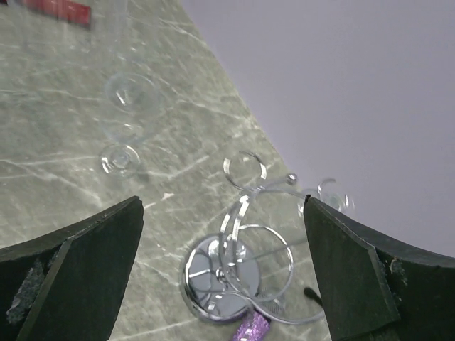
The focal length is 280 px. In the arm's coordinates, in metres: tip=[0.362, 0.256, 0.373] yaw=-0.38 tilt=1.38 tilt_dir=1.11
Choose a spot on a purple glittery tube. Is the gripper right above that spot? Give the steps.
Purple glittery tube: pixel (252, 330)
Where the gripper would land: (142, 276)
Error right in the picture ≈ 0.174 m
Error up in the picture ≈ -0.075 m
Picture right, in the arm's axes = (cos(yaw), sin(yaw)) = (cos(-0.38), sin(-0.38)) = (0.929, -0.371)
Picture up, in the arm's axes = (-sin(yaw), cos(yaw)) = (0.371, 0.929)
Move = error right × picture right + error up × picture up = 0.174 × (0.929, -0.371) + (-0.075) × (0.371, 0.929) = (0.134, -0.134) m
New position = tip + move = (0.362, 0.256) + (0.134, -0.134) = (0.496, 0.122) m
Length of the move = √(0.134² + (-0.134)²) = 0.190 m
Lined up (within 0.02 m)? 0.190 ≥ 0.02, so no
